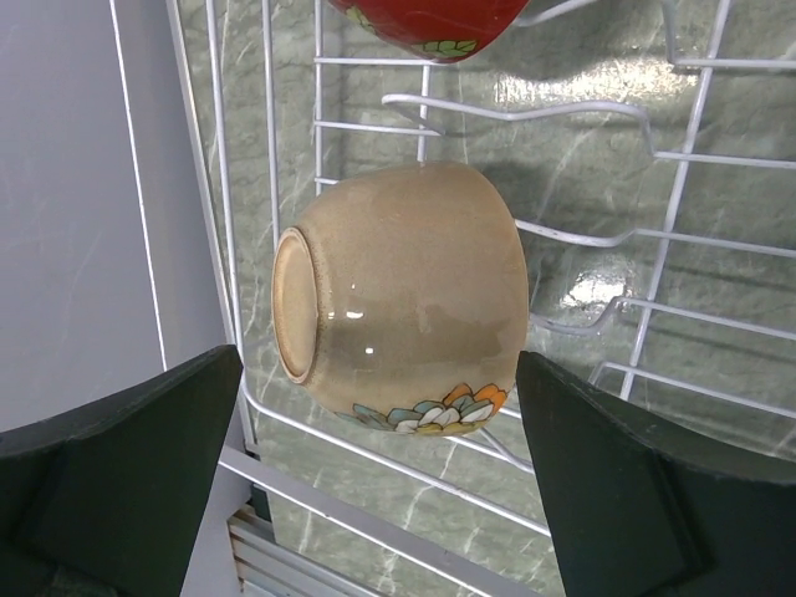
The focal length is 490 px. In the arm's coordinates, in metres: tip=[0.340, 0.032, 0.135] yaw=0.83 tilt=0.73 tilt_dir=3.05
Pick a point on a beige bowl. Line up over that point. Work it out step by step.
Beige bowl: pixel (399, 301)
Where the gripper would land: (386, 352)
Offset right in the image ≈ 0.001 m
Offset up in the image ≈ 0.016 m
Image right, in the arm's axes = (cos(yaw), sin(yaw)) = (cos(0.83), sin(0.83)) = (0.675, 0.738)
Image up, in the arm's axes = (-sin(yaw), cos(yaw)) = (-0.738, 0.675)
Move = offset right × image right + offset up × image up = 0.001 × (0.675, 0.738) + 0.016 × (-0.738, 0.675) = (-0.011, 0.012) m
Target = tip + move = (0.340, 0.032) + (-0.011, 0.012) = (0.329, 0.044) m
Length of the move = √((-0.011)² + 0.012²) = 0.016 m
Already lined up (within 0.02 m)? 0.016 < 0.02, so yes
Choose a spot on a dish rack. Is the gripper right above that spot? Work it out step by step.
Dish rack: pixel (457, 566)
Where the gripper would land: (386, 352)
Offset right in the image ≈ 0.023 m
Offset up in the image ≈ -0.086 m
Image right, in the arm's axes = (cos(yaw), sin(yaw)) = (cos(0.83), sin(0.83)) = (0.675, 0.738)
Image up, in the arm's axes = (-sin(yaw), cos(yaw)) = (-0.738, 0.675)
Move = offset right × image right + offset up × image up = 0.023 × (0.675, 0.738) + (-0.086) × (-0.738, 0.675) = (0.079, -0.041) m
Target = tip + move = (0.340, 0.032) + (0.079, -0.041) = (0.419, -0.009) m
Length of the move = √(0.079² + (-0.041)²) = 0.089 m
Lined up (within 0.02 m)? 0.089 ≥ 0.02, so no
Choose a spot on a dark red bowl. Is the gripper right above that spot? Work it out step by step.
Dark red bowl: pixel (438, 30)
Where the gripper would land: (386, 352)
Offset right in the image ≈ 0.002 m
Offset up in the image ≈ 0.095 m
Image right, in the arm's axes = (cos(yaw), sin(yaw)) = (cos(0.83), sin(0.83)) = (0.675, 0.738)
Image up, in the arm's axes = (-sin(yaw), cos(yaw)) = (-0.738, 0.675)
Move = offset right × image right + offset up × image up = 0.002 × (0.675, 0.738) + 0.095 × (-0.738, 0.675) = (-0.069, 0.066) m
Target = tip + move = (0.340, 0.032) + (-0.069, 0.066) = (0.271, 0.098) m
Length of the move = √((-0.069)² + 0.066²) = 0.095 m
Lined up (within 0.02 m)? 0.095 ≥ 0.02, so no
